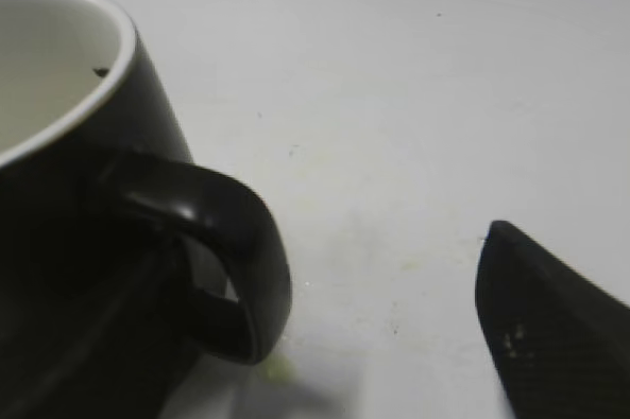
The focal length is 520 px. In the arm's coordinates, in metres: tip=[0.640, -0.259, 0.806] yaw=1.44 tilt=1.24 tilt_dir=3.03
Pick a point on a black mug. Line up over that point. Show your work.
Black mug: pixel (74, 191)
Where the gripper would land: (343, 344)
Error right in the picture ≈ -0.045 m
Error up in the picture ≈ -0.006 m (measured parallel to the ground, though from here the point appears above the landing spot)
Picture right, in the arm's axes = (cos(yaw), sin(yaw)) = (cos(1.44), sin(1.44)) = (0.130, 0.991)
Picture up, in the arm's axes = (-sin(yaw), cos(yaw)) = (-0.991, 0.130)
Move = error right × picture right + error up × picture up = -0.045 × (0.130, 0.991) + (-0.006) × (-0.991, 0.130) = (0.000, -0.045) m
Goal = tip + move = (0.640, -0.259) + (0.000, -0.045) = (0.640, -0.304) m
Length of the move = √(0.000² + (-0.045)²) = 0.045 m
Lined up before moving (within 0.02 m)? 0.045 ≥ 0.02, so no
